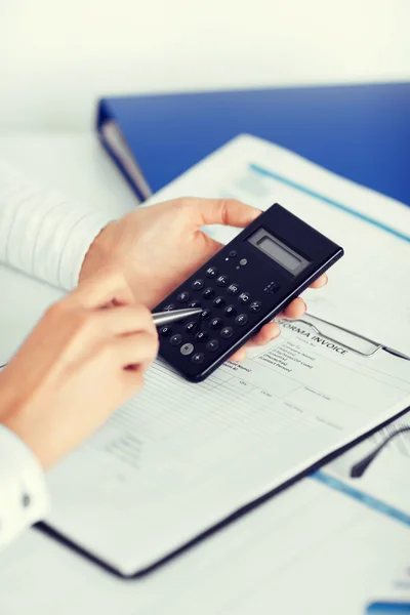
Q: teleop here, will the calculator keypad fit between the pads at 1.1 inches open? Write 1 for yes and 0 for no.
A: 0
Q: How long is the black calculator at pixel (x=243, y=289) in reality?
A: 5.2 inches
